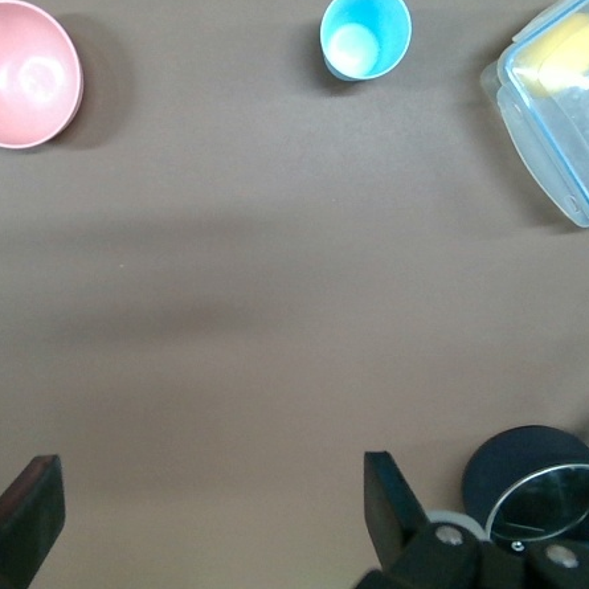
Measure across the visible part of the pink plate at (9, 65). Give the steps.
Actual size ≈ 13.8 cm
Opposite edges: (11, 0), (11, 147)
Apparent size = 147 - 0 = 147 px
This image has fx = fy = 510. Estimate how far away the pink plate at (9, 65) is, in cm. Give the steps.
Depth = focal length · actual size / apparent size = 510 · 13.8 / 147 = 47.9 cm
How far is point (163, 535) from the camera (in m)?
0.643
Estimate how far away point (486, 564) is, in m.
0.098
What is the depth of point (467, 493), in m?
0.587
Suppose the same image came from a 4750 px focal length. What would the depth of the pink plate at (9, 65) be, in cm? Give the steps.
Depth = focal length · actual size / apparent size = 4750 · 13.8 / 147 = 445.9 cm
